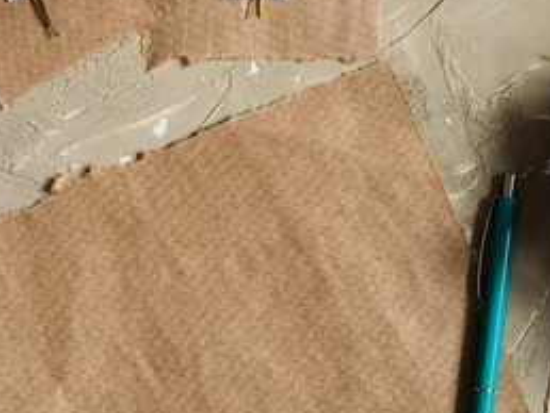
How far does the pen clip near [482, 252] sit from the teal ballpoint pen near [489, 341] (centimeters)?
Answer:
~3.7 cm
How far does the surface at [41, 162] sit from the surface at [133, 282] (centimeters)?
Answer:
~6.1 cm
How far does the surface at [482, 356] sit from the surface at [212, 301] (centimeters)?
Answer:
~11.1 cm
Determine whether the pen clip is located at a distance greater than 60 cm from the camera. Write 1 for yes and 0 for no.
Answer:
1
